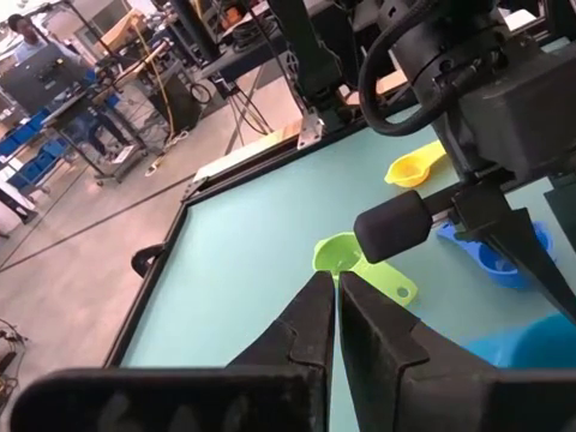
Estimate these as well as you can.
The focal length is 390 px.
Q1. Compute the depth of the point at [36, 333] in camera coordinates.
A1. 287 centimetres.

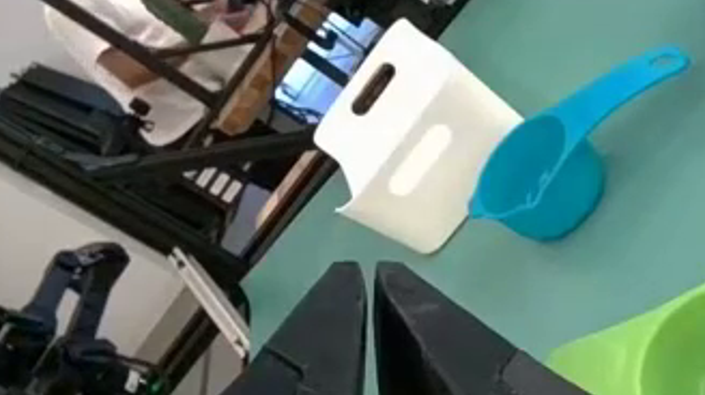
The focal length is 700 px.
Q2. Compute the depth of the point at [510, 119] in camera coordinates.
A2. 50 centimetres.

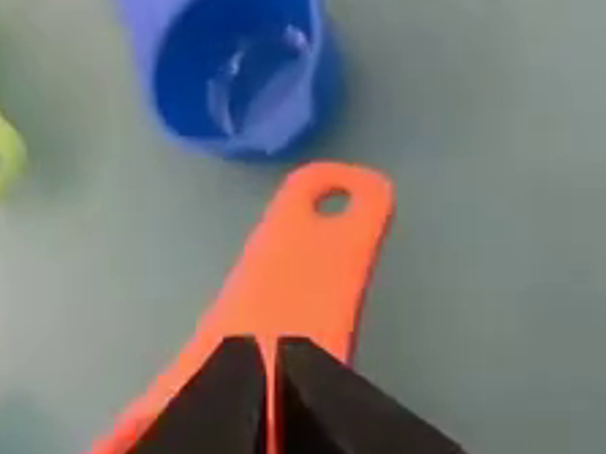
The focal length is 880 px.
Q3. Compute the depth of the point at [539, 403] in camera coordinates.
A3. 23 centimetres.

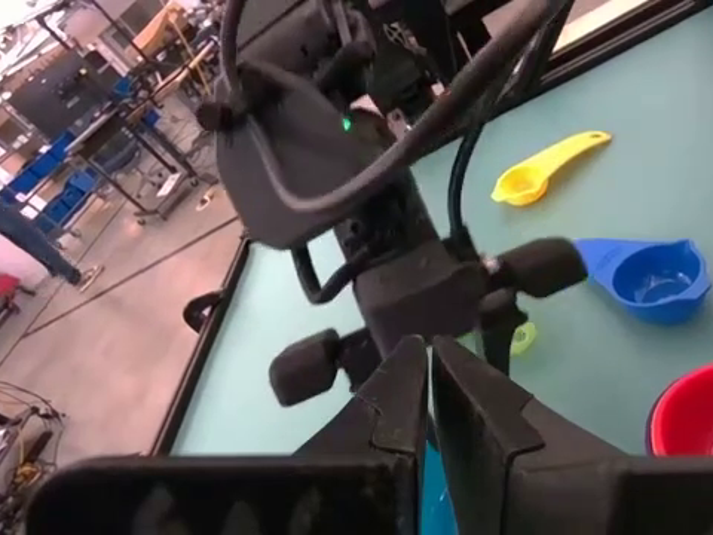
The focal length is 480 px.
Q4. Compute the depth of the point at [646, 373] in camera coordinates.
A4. 30 centimetres.

